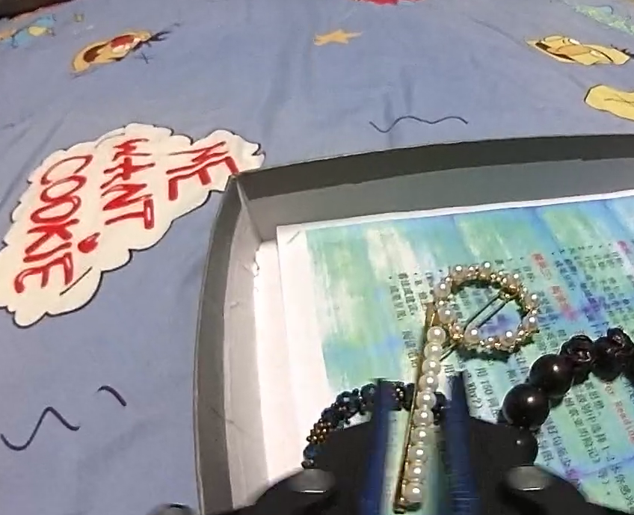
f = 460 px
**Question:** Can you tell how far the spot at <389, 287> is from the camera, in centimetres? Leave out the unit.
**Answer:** 17.0

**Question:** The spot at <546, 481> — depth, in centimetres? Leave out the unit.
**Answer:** 6.9

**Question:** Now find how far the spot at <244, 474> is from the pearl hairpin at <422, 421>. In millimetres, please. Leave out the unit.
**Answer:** 55

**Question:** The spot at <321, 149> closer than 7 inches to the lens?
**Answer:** No

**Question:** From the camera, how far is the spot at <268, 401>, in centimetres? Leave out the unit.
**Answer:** 14.2

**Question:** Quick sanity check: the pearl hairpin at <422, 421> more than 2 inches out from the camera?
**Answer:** Yes

